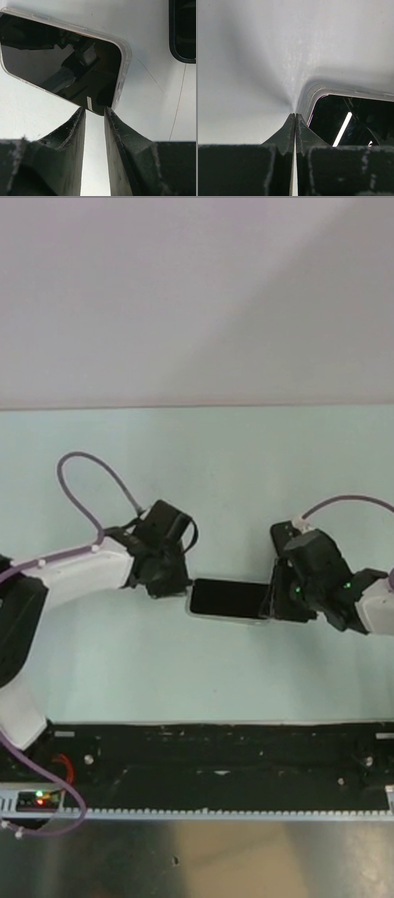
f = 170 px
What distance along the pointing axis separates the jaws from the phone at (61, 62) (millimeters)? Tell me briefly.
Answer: About 47 millimetres along the axis.
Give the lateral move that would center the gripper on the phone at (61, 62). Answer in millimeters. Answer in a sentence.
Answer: That's 31 millimetres left.
